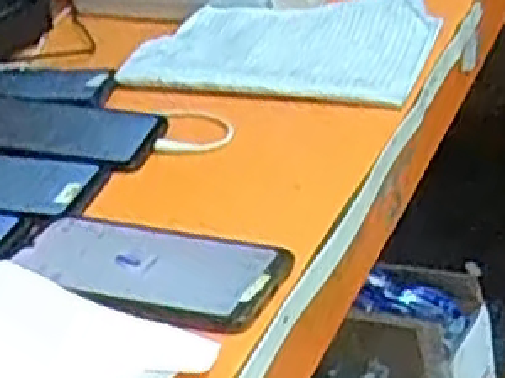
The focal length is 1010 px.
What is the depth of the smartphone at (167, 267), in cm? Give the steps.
Opposite edges: (15, 252), (271, 294)
Physical size parallel to the image plane ≈ 15.6 cm
Apparent size = √((271 - 15)² + (294 - 252)²) = 259 px
Distance from the camera = focal length × physical size / apparent size = 1010 × 15.6 / 259 = 60.8 cm
